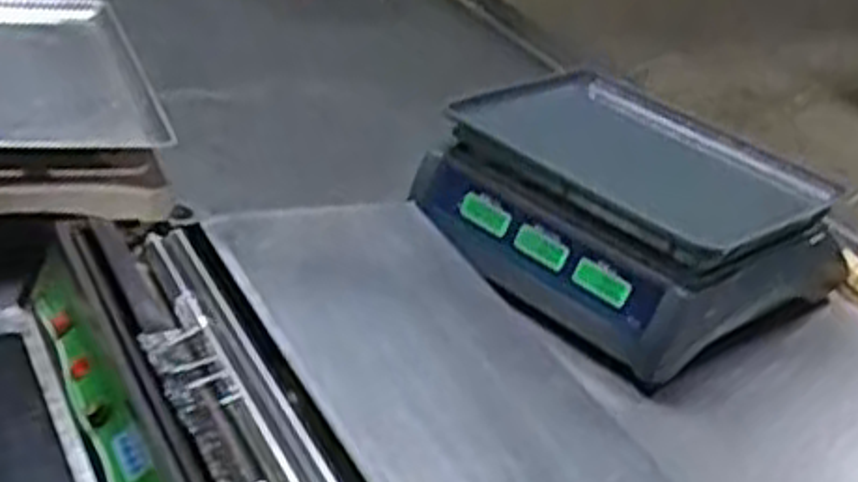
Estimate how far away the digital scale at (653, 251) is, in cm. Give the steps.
Opposite edges: (449, 107), (827, 297)
Physical size ≈ 41.6 cm
Apparent size = √((827 - 449)² + (297 - 107)²) = 423 px
Focal length ≈ 1180 px
Distance = focal length × physical size / apparent size = 1180 × 41.6 / 423 = 116.0 cm
